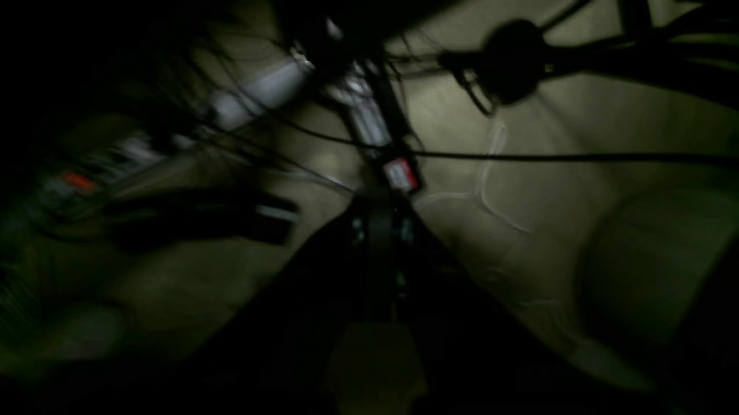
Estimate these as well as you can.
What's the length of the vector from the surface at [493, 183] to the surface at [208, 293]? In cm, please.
around 74.3 centimeters
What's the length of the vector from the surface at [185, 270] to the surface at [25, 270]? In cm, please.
around 25.9 centimeters
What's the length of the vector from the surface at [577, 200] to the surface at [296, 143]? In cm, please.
around 79.1 centimeters
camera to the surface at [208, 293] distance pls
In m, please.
around 0.679 meters
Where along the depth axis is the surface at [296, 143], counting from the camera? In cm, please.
around 64.8 centimeters
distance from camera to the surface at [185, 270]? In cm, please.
around 65.2 centimeters
